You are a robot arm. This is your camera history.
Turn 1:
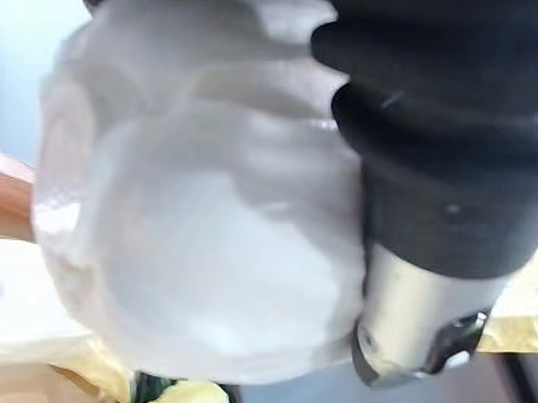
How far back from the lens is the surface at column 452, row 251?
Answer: 7.0 cm or so.
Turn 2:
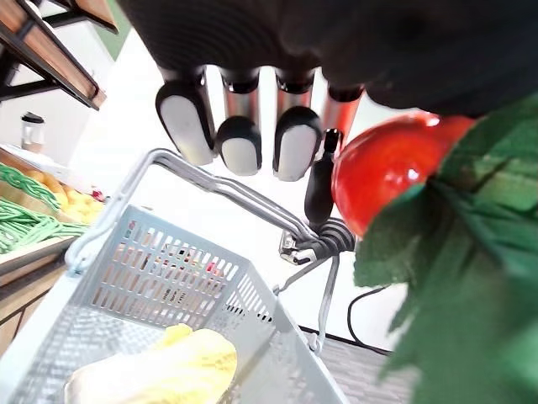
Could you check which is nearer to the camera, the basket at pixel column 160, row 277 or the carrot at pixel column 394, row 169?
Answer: The carrot is nearer.
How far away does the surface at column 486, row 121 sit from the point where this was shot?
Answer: Roughly 6.3 cm from the viewpoint.
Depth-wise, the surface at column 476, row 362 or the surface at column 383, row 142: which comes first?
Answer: Closer: the surface at column 476, row 362
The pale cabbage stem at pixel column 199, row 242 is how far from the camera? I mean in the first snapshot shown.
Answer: The pale cabbage stem at pixel column 199, row 242 sits about 7.8 cm away.
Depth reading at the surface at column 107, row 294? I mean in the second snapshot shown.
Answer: Somewhere near 42.1 cm.
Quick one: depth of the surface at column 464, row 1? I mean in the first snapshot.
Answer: Roughly 4.8 cm from the viewpoint.
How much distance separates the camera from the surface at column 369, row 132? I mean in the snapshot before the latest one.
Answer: It's about 6.4 cm away.
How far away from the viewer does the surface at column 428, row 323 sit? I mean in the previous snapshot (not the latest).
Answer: It's about 8.1 cm away.
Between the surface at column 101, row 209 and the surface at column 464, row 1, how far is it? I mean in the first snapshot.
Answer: approx 7.4 cm
